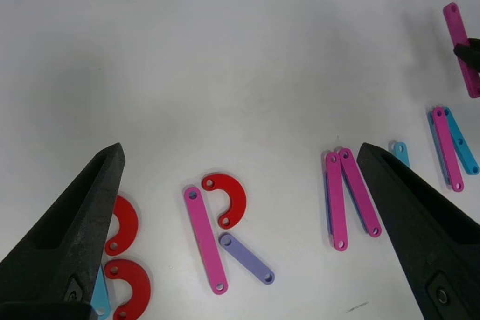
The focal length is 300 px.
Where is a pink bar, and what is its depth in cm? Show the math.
Pixel: (192, 197)
Edge pixels: (190, 187), (221, 294)
Size in the image = sqrt((221 - 190)^2 + (294 - 187)^2) = 111 px
Real size ≈ 13.3 cm
Depth = focal length * real size / size in the image = 300 * 13.3 / 111 = 35.9 cm
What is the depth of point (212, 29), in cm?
38.2
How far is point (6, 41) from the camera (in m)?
0.329
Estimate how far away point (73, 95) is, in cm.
34.0
